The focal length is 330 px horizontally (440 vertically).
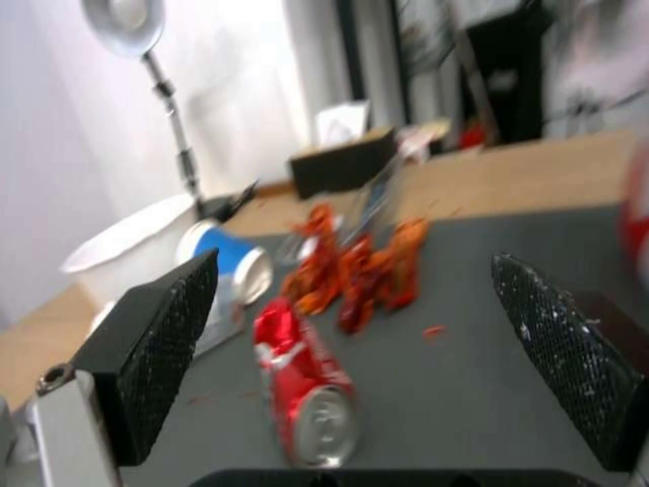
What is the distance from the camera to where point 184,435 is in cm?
32.4

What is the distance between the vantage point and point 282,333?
0.32 meters

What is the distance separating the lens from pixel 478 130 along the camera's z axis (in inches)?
96.55

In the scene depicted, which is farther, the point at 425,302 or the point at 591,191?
the point at 591,191

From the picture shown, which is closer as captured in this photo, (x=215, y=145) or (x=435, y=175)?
(x=435, y=175)

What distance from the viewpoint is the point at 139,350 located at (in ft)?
0.26

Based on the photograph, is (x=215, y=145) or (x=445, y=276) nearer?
(x=445, y=276)

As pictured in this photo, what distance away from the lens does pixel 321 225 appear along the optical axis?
56.0 centimetres

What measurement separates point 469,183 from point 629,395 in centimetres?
54.6

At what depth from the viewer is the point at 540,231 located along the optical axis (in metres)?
0.41

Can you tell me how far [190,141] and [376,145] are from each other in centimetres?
62.4

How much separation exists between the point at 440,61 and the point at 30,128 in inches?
71.19

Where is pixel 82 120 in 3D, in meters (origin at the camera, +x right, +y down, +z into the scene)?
(-0.893, -0.340, 1.189)

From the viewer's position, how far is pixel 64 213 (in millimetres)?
1114

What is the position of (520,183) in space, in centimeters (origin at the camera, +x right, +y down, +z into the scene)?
(30.6, -7.2, 51.6)

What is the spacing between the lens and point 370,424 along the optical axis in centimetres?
27.4

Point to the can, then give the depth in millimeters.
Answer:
(307, 386), 251 millimeters

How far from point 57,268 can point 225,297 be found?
1047 millimetres
